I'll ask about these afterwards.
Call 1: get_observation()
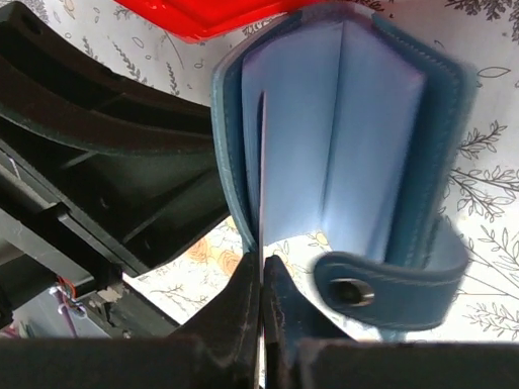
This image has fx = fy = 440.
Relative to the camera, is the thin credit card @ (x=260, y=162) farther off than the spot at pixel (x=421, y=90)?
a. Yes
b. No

a

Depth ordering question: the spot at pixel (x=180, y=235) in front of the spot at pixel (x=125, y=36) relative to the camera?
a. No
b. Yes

b

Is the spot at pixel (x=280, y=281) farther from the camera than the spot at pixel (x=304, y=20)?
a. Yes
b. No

b

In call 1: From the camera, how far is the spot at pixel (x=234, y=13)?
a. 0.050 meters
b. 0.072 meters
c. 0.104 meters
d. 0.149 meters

d

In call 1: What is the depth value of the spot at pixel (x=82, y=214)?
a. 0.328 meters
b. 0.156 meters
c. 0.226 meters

b

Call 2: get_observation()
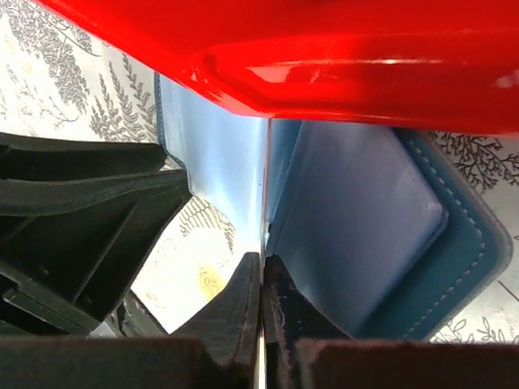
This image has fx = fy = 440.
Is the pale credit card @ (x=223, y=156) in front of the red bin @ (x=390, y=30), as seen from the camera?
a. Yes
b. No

b

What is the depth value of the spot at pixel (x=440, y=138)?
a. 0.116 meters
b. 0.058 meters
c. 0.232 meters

a

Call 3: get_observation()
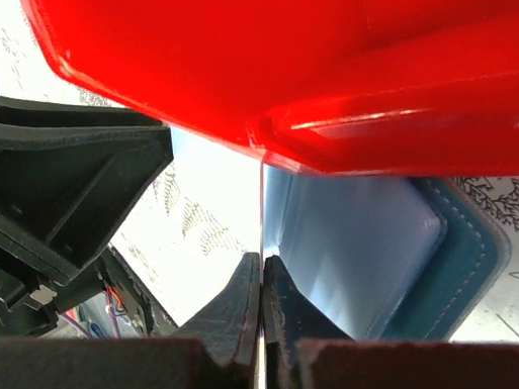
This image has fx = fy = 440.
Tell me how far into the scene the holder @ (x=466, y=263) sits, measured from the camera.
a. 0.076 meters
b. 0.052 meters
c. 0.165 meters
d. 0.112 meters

d

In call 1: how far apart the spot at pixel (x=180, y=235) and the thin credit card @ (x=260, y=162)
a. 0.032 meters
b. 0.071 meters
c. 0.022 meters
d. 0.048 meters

b

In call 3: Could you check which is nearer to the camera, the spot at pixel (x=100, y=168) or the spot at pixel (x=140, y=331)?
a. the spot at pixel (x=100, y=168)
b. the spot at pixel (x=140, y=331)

a

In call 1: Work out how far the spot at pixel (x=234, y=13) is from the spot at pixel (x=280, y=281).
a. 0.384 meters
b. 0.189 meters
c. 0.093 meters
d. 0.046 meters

c

